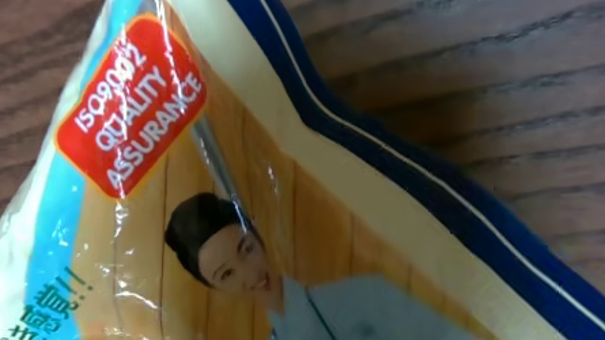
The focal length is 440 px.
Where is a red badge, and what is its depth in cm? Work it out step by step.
Location: (144, 94)
Opposite edges: (78, 167), (183, 47)
Apparent span = √((183 − 78)² + (167 − 47)²) = 159 px
True span ≈ 3.6 cm
Depth = focal length × true span ÷ apparent span = 440 × 3.6 ÷ 159 = 10.0 cm
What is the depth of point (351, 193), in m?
0.09
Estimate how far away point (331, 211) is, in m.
0.09
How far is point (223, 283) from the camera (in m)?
0.10
